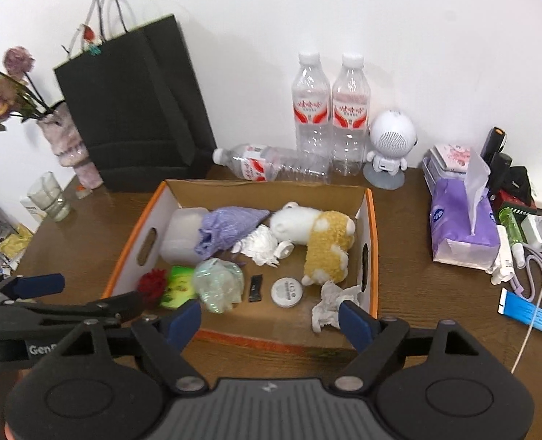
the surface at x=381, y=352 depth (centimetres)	6.8
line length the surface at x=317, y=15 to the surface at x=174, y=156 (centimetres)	33.2
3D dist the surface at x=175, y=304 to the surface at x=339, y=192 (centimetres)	27.5
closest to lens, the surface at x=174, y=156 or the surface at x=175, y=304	surface at x=175, y=304
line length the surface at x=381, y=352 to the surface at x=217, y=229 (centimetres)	29.1
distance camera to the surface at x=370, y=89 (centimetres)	36.8
